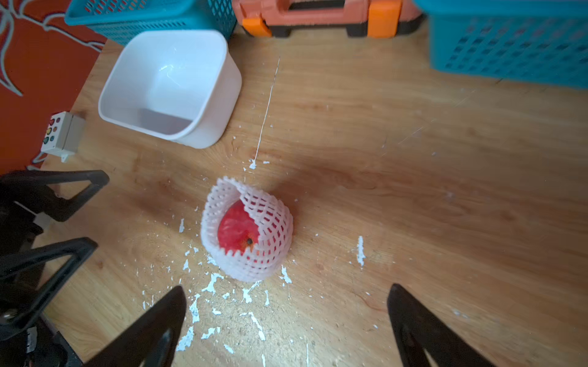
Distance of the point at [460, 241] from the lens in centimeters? 19.8cm.
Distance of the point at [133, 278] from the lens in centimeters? 31.7cm.
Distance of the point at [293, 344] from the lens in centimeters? 22.3cm.
